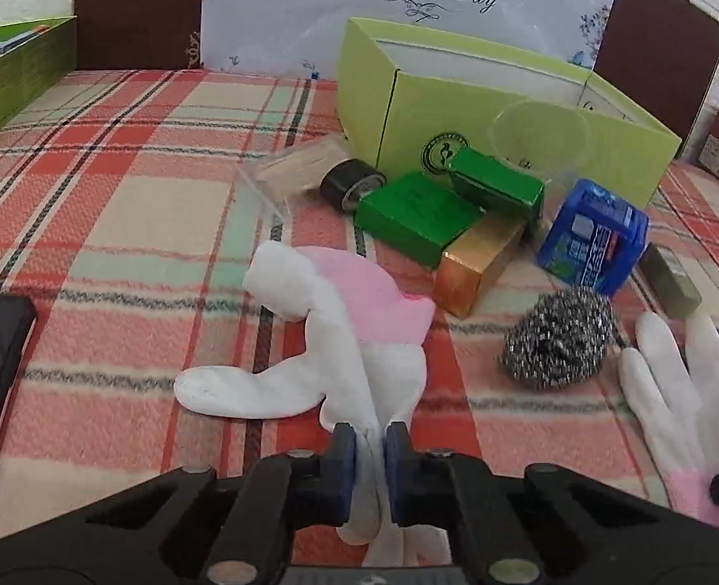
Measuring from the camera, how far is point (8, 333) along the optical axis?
17.7cm

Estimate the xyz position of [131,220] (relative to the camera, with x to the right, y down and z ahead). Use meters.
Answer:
(-0.136, -0.044, 0.262)

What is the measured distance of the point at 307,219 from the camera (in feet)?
0.954

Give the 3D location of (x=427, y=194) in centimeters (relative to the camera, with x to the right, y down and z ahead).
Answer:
(4.4, -6.4, 30.3)

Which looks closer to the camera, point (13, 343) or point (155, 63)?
point (13, 343)

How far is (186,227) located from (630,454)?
0.876 ft

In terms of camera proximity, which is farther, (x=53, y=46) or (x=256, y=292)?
(x=53, y=46)

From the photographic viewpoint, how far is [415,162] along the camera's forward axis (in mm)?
319

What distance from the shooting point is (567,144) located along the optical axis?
0.327 metres

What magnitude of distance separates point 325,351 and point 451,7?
0.468 m

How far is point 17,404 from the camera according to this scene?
0.528 ft

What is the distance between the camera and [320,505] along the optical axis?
0.092m

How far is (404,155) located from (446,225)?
0.066 metres

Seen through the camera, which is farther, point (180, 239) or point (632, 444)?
point (180, 239)

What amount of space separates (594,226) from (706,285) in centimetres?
18.0

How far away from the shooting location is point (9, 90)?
0.331 metres

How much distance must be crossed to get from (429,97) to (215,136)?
172 millimetres

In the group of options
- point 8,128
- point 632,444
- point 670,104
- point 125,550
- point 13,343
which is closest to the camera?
point 125,550

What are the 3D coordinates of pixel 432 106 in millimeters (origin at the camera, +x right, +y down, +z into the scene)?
(46, -119, 290)

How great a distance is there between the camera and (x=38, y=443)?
15.1cm

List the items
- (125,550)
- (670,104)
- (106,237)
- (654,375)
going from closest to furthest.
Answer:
(125,550)
(654,375)
(106,237)
(670,104)

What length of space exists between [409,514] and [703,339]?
0.231 meters

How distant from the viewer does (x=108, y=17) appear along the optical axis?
1.444 feet
